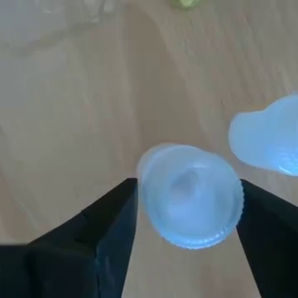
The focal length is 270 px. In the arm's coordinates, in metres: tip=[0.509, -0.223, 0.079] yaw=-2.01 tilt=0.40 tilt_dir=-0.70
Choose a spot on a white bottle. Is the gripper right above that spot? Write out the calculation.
White bottle: at (189, 194)
Spot straight below the gripper: (185, 191)
Offset right in the image ≈ -0.002 m
Offset up in the image ≈ 0.001 m
Image right, in the arm's axes = (cos(yaw), sin(yaw)) = (cos(-2.01), sin(-2.01)) = (-0.425, -0.905)
Image up, in the arm's axes = (-sin(yaw), cos(yaw)) = (0.905, -0.425)
Move = offset right × image right + offset up × image up = -0.002 × (-0.425, -0.905) + 0.001 × (0.905, -0.425) = (0.002, 0.001) m
Target = tip + move = (0.509, -0.223) + (0.002, 0.001) = (0.511, -0.222) m
Distance to move = √(0.002² + 0.001²) = 0.002 m
Lined up (within 0.02 m)? 0.002 < 0.02, so yes
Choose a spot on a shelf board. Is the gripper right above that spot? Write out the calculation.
Shelf board: at (20, 124)
Spot straight below the gripper: (185, 191)
Offset right in the image ≈ -0.077 m
Offset up in the image ≈ 0.029 m
Image right, in the arm's axes = (cos(yaw), sin(yaw)) = (cos(-2.01), sin(-2.01)) = (-0.425, -0.905)
Image up, in the arm's axes = (-sin(yaw), cos(yaw)) = (0.905, -0.425)
Move = offset right × image right + offset up × image up = -0.077 × (-0.425, -0.905) + 0.029 × (0.905, -0.425) = (0.059, 0.057) m
Target = tip + move = (0.509, -0.223) + (0.059, 0.057) = (0.568, -0.166) m
Distance to move = √(0.059² + 0.057²) = 0.082 m
Lined up (within 0.02 m)? 0.082 ≥ 0.02, so no
